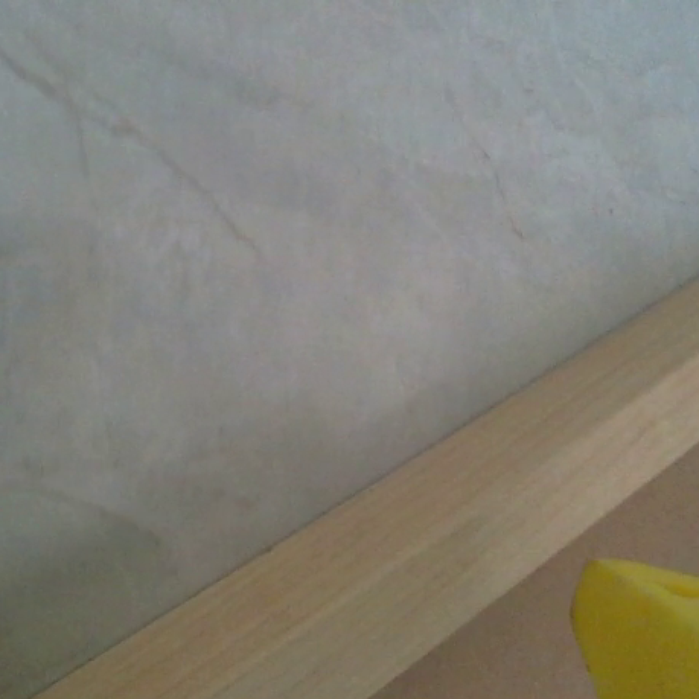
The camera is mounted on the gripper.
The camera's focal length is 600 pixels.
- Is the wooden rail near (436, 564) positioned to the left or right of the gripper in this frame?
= right
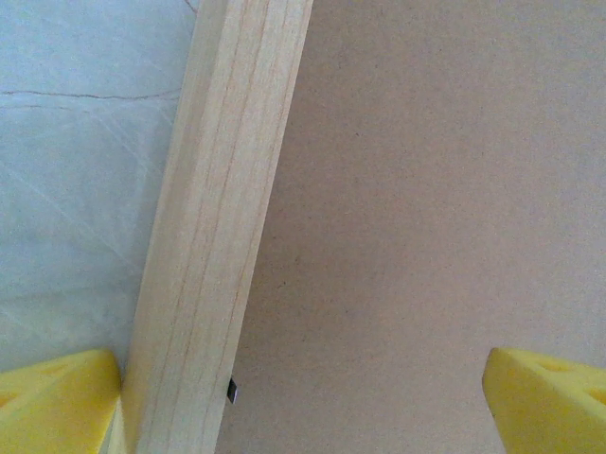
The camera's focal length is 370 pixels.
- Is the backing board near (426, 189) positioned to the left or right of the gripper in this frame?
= right
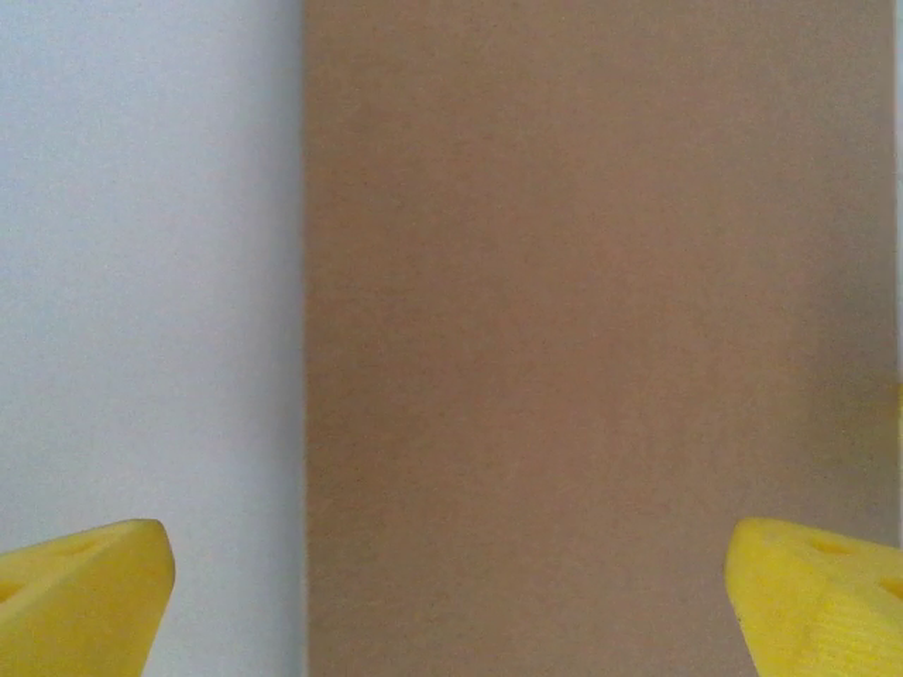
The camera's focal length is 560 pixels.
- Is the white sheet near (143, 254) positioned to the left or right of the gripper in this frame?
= left
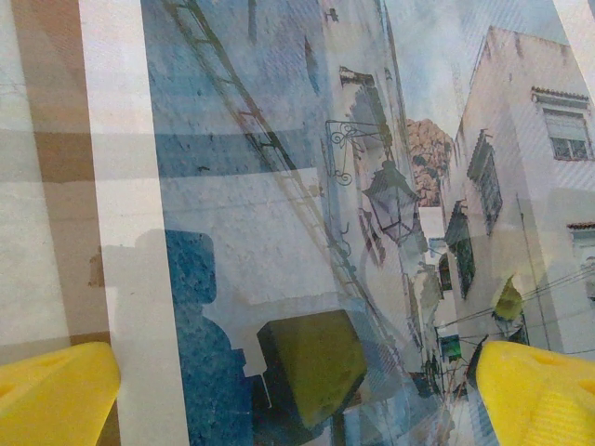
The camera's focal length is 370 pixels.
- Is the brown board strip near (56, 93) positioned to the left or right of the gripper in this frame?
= left
